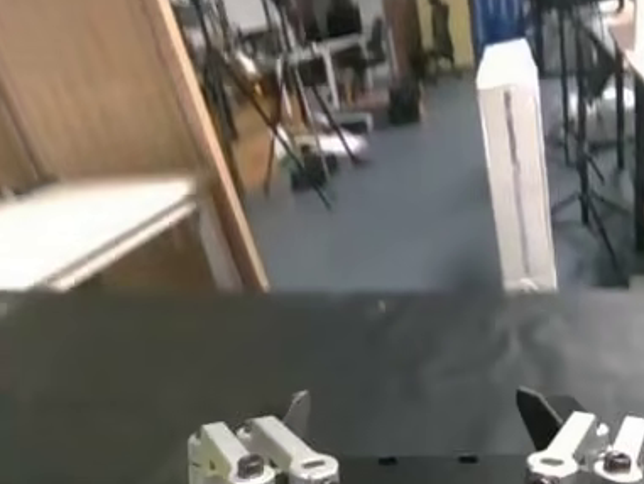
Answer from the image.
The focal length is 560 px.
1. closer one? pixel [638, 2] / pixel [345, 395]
pixel [345, 395]
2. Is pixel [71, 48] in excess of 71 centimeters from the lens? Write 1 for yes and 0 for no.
1
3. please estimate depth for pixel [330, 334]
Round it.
52 centimeters
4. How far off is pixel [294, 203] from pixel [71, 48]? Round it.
213 centimeters
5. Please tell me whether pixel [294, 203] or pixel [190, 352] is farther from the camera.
pixel [294, 203]
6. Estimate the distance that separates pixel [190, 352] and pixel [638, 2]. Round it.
154 centimeters
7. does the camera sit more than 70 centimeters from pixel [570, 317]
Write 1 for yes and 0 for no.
0
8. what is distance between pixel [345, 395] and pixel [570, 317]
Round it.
20 centimeters
